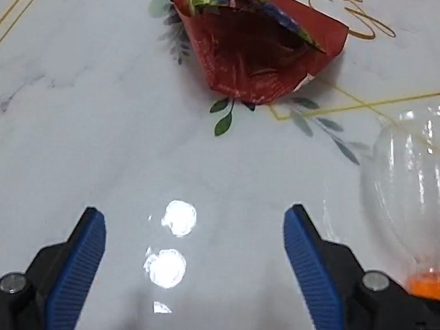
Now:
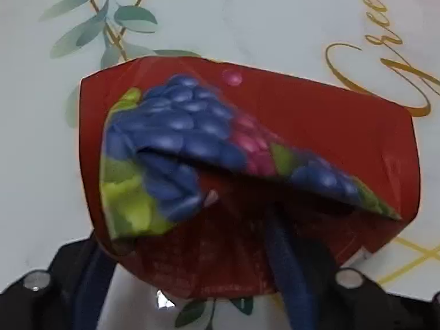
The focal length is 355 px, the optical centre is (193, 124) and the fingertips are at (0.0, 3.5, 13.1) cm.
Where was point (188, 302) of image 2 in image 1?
[218, 101]
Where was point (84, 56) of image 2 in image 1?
out of view
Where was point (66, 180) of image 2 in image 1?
[149, 41]
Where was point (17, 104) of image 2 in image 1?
[115, 5]
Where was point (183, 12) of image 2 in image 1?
out of view
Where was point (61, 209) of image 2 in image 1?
[145, 55]
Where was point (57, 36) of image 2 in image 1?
out of view
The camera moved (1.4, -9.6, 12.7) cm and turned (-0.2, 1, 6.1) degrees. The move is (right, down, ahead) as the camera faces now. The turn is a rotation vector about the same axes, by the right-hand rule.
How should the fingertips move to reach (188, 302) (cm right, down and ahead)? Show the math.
In image 1: (218, 101)
Lens distortion: too large to triangulate
Depth: about 13.8 cm
Right of the camera: about -0.2 cm
Down from the camera: about 7.6 cm
Offset = (right, down, depth) - fingertips = (-0.2, 7.6, 13.8) - (0.0, 3.5, 13.1) = (-0.2, 4.1, 0.7) cm
Between the fingers? no
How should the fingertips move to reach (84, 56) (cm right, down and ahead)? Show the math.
In image 1: out of view, so can't triangulate
Depth: about 21.8 cm
Right of the camera: about -7.0 cm
Down from the camera: about -4.3 cm
Offset = (right, down, depth) - fingertips = (-7.0, -4.3, 21.8) - (0.0, 3.5, 13.1) = (-7.0, -7.8, 8.7) cm
Between the fingers? no
